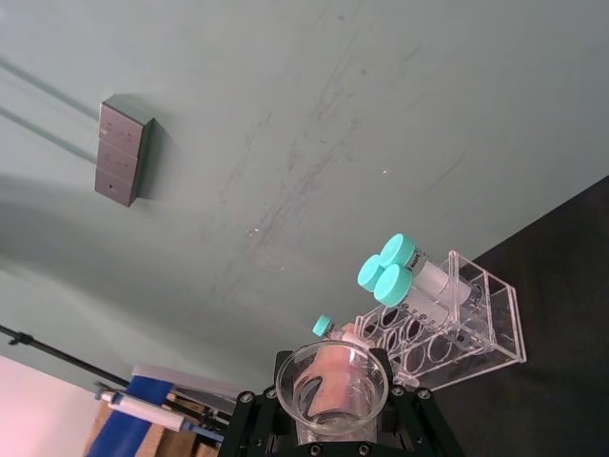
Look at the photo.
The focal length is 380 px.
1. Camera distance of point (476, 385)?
12.9 in
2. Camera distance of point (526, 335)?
12.0 in
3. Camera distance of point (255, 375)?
59.0 in
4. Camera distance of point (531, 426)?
10.5 in
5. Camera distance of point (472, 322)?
11.7 in
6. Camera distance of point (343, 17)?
21.0 in
